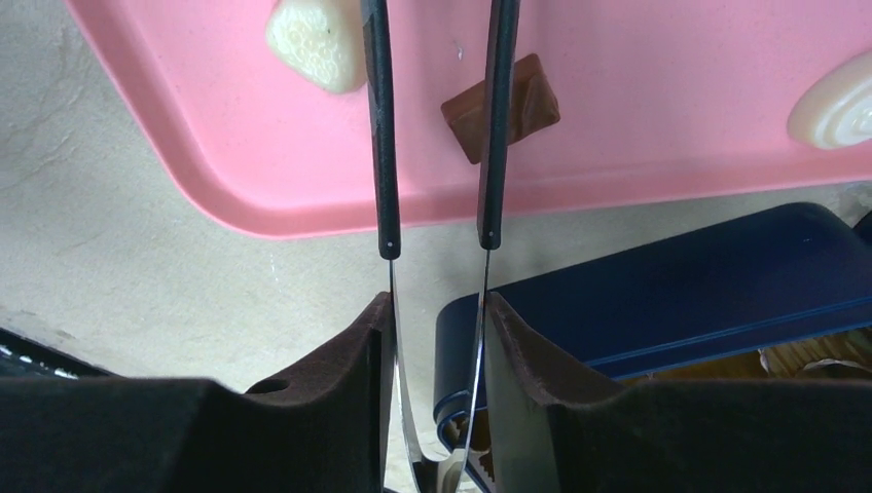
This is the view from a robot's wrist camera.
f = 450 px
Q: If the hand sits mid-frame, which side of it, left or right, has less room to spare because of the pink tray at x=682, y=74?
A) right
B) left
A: A)
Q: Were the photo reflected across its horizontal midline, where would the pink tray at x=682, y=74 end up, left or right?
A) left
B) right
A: B)
